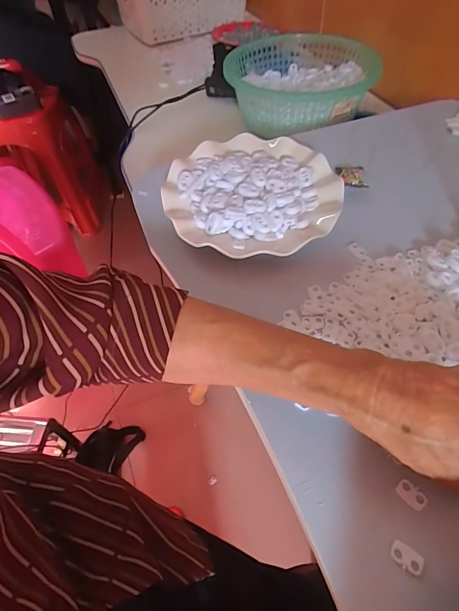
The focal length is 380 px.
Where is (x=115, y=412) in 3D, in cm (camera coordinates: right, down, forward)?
(-31.3, 29.3, 103.6)

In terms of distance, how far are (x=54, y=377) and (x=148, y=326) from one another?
0.07 m

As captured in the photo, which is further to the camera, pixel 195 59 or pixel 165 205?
pixel 195 59

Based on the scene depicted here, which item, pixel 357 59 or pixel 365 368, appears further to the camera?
pixel 357 59

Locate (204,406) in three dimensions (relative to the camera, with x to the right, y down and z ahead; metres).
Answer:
(-0.067, 0.273, 1.020)

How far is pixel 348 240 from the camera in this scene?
372 mm

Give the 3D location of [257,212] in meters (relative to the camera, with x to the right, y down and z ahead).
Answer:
(0.027, -0.088, 0.359)

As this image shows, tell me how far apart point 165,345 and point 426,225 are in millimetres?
302

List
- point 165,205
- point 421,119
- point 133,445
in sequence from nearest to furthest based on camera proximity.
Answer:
1. point 165,205
2. point 421,119
3. point 133,445

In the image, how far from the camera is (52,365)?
232 mm

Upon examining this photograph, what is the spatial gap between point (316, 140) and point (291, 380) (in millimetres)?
367

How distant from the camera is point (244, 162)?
1.320 ft

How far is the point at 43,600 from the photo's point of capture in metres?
0.26

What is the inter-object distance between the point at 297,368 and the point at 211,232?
0.18 meters

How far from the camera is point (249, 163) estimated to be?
40.2cm

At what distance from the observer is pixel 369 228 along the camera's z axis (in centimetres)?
38.4

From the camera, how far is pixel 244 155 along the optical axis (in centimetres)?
41.1

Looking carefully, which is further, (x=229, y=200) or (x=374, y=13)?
(x=374, y=13)

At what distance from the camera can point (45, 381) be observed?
235 millimetres

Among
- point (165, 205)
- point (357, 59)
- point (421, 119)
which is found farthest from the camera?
point (357, 59)

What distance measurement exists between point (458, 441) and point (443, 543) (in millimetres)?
79

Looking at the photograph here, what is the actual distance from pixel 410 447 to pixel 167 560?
258mm

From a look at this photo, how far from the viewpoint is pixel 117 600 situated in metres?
0.30
